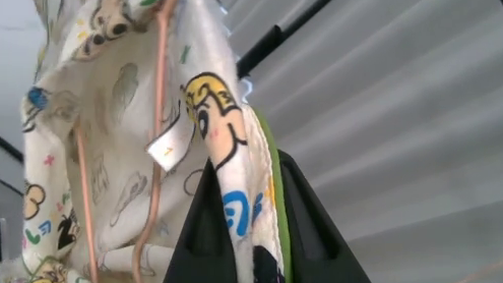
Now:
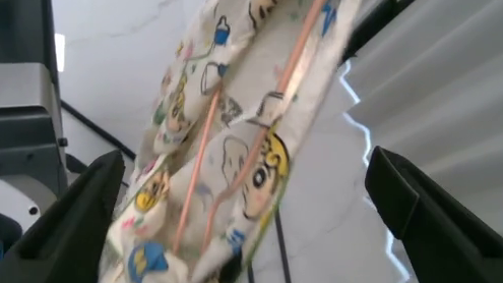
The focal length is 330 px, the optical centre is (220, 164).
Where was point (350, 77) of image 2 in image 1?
[250, 98]
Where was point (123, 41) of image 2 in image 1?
[18, 36]
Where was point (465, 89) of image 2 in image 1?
[339, 115]
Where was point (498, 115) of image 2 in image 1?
[361, 139]
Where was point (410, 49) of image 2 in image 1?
[298, 78]
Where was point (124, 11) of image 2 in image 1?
[21, 5]
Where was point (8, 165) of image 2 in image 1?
out of view
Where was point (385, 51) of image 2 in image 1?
[279, 78]
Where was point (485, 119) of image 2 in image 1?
[352, 142]
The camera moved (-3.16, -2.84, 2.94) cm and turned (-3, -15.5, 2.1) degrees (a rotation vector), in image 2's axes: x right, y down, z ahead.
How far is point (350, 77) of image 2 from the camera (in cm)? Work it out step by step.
In image 1: (250, 98)
Lens distortion: small
With the camera's turn undone = (250, 98) rotated by (3, 15.5, -2.1) degrees = (343, 72)
Shift in x = 343 - 350 = -7 px, too small to triangulate
Depth ≈ 158.9 cm
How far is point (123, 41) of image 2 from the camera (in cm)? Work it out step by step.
In image 1: (18, 36)
Lens distortion: small
With the camera's turn undone = (18, 36) rotated by (3, 15.5, -2.1) degrees = (119, 37)
Shift in x = 119 - 123 = -4 px, too small to triangulate
Depth ≈ 125.2 cm
